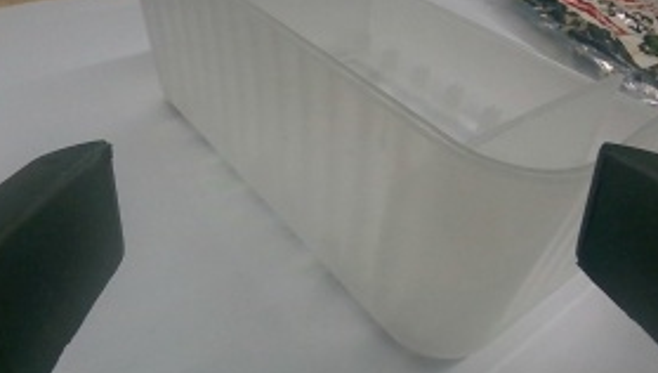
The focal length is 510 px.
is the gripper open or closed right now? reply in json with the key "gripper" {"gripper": "open"}
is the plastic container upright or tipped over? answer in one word upright
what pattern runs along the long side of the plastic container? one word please ribbed
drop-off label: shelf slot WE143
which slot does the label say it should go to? it should go to slot WE143.
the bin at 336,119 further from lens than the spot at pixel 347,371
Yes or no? No.
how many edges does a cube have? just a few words it has twelve edges
